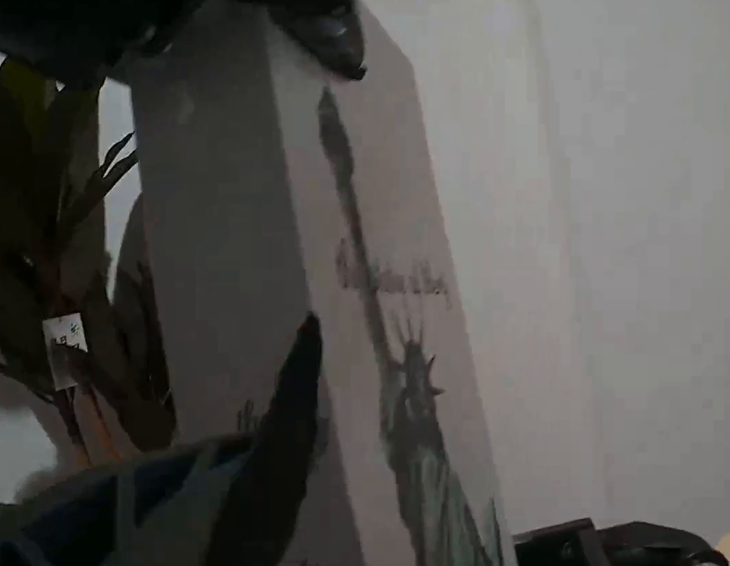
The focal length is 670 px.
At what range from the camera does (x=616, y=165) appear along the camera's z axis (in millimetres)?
1293

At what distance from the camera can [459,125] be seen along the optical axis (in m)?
1.505

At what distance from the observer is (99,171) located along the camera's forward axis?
1.251 metres

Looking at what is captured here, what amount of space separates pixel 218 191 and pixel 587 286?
125.5 cm

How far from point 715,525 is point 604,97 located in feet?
3.220

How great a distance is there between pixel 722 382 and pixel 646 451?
0.736 ft

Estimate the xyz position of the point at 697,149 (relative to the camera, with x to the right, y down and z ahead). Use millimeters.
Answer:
(675, -277, 1267)

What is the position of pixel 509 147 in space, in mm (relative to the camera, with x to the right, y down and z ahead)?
(313, -308, 1493)

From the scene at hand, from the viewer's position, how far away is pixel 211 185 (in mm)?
175

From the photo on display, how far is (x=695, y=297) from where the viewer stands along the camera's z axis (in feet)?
4.275

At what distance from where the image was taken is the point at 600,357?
1.345 meters

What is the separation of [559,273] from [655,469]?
19.22 inches

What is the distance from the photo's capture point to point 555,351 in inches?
60.30

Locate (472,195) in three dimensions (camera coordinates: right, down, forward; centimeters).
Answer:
(23.1, -19.8, 151.9)

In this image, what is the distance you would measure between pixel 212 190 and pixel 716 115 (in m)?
1.356

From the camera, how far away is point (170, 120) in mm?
178

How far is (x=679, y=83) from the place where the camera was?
125.6 centimetres

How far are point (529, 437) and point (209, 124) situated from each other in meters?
1.510
